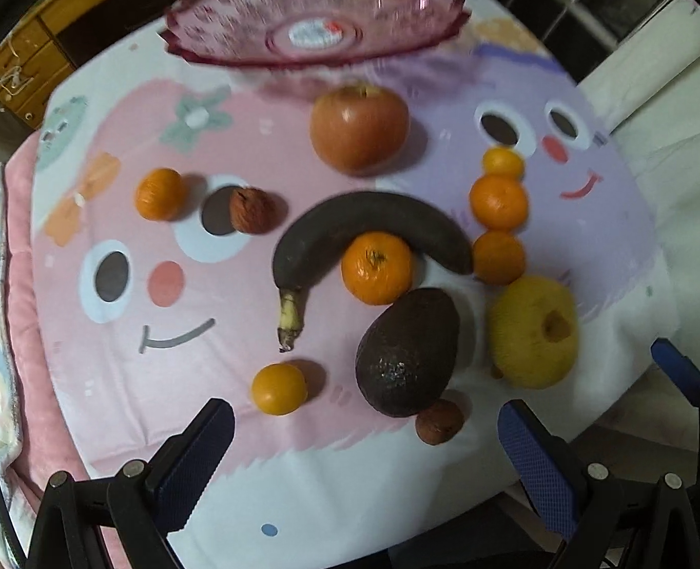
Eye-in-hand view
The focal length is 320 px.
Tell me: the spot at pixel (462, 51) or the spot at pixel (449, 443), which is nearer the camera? the spot at pixel (449, 443)
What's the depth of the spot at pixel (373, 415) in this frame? 8.0 in
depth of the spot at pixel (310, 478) 7.6 in
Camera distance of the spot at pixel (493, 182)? 7.8 in
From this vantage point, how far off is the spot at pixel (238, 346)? 8.0 in
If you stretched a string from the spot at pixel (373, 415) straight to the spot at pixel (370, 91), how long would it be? 8.6 in
